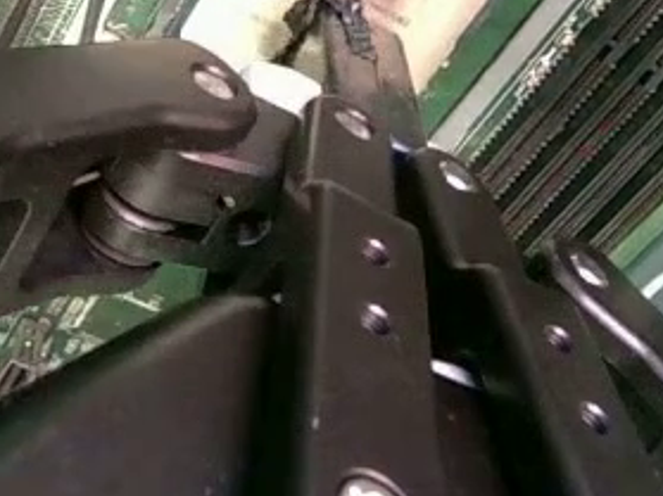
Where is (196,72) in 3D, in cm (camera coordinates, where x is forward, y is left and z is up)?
(11.5, 1.7, 2.2)

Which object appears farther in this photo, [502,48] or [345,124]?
[502,48]

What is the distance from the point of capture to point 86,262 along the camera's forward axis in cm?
11.2

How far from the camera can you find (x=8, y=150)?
0.086 meters

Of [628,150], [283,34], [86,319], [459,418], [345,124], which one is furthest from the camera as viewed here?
[86,319]

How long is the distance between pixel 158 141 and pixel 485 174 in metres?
0.100

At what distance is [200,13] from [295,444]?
0.347 feet

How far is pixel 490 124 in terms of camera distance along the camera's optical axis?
0.602 feet

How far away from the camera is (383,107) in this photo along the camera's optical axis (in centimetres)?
14.3

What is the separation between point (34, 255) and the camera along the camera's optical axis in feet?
0.353

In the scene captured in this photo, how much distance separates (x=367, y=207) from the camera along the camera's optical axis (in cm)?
10.5

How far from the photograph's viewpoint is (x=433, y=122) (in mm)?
182

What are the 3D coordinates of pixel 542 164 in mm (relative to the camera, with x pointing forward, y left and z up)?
(190, -42, 17)

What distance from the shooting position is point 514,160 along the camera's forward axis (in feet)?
0.622

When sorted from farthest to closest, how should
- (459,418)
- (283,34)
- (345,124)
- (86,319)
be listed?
(86,319), (283,34), (345,124), (459,418)

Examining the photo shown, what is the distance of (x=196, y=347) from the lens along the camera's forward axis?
82 mm

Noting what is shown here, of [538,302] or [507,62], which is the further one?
[507,62]

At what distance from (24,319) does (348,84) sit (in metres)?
0.108

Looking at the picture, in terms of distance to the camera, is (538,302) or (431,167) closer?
(538,302)

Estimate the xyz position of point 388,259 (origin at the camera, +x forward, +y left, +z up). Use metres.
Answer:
(0.098, -0.006, -0.001)

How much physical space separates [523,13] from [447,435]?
10.1cm

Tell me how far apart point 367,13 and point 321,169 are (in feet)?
0.208

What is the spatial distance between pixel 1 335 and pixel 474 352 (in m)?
0.141
